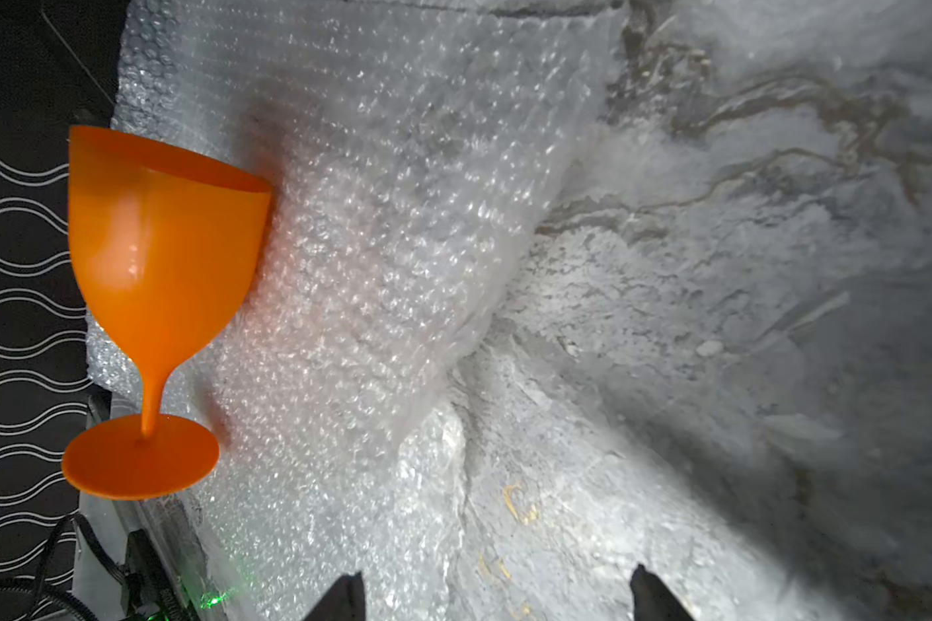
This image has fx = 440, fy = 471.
quick one: gripper goes right, does it move toward the orange goblet at (x=170, y=213)? True or false? False
Would the fingertips stop short of the orange goblet at (x=170, y=213) with the gripper advancing 0.3 m? True or false? False
Based on this camera view, which vertical direction (down or up) decreases the gripper's distance from the orange goblet at (x=170, y=213)? Up
